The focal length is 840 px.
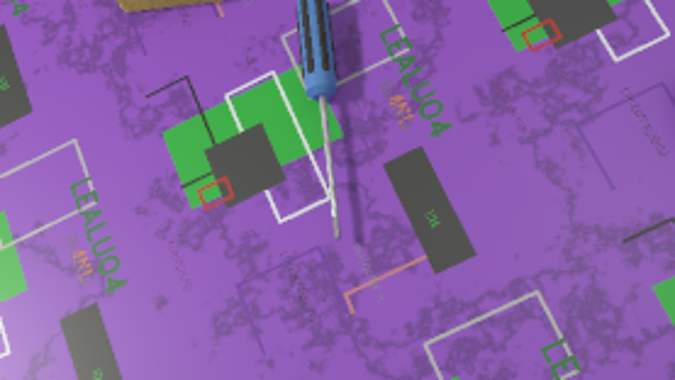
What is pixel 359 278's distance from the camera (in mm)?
377

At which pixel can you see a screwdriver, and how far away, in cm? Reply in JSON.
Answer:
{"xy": [320, 74], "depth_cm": 39.9}

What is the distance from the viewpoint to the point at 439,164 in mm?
388

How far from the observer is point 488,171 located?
1.253ft

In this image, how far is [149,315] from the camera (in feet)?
1.286

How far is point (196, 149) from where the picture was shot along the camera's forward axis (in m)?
0.417
